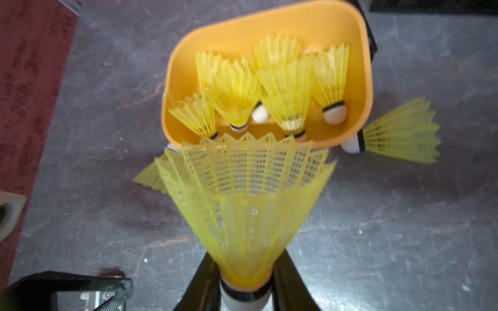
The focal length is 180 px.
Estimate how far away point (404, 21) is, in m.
0.233
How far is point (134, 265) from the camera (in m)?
0.279
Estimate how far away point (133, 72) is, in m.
0.366
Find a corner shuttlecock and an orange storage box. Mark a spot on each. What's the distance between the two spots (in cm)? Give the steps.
Corner shuttlecock: pixel (192, 110), depth ≈ 21.6 cm
Orange storage box: pixel (325, 23), depth ≈ 21.4 cm
Offset across the image ≈ 19.2 cm
Depth offset = 21.6 - 21.4 = 0.2 cm
Straight-line distance = sqrt(offset across the image^2 + depth offset^2) = sqrt(19.2^2 + 0.2^2) = 19.2 cm
